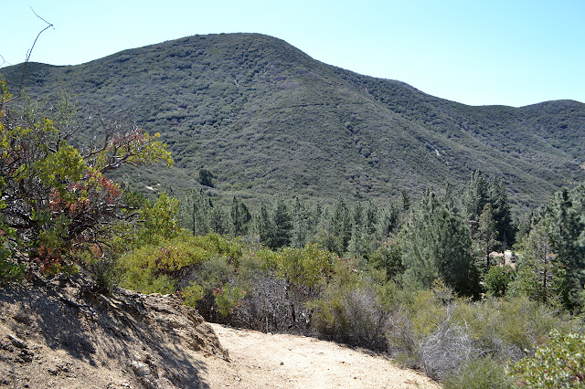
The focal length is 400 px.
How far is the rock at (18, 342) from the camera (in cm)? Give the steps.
Opposite edges: (7, 335), (27, 347)
Physical size ≈ 22.9 cm
Size in the image = √((27 − 7)² + (347 − 335)²) = 23 px
Depth = focal length × physical size ÷ size in the image = 400 × 22.9 ÷ 23 = 398.3 cm
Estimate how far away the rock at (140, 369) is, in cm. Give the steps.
Opposite edges: (130, 366), (150, 371)
Physical size ≈ 25.5 cm
Size in the image = √((150 − 130)² + (371 − 366)²) = 21 px
Depth = focal length × physical size ÷ size in the image = 400 × 25.5 ÷ 21 = 485.7 cm
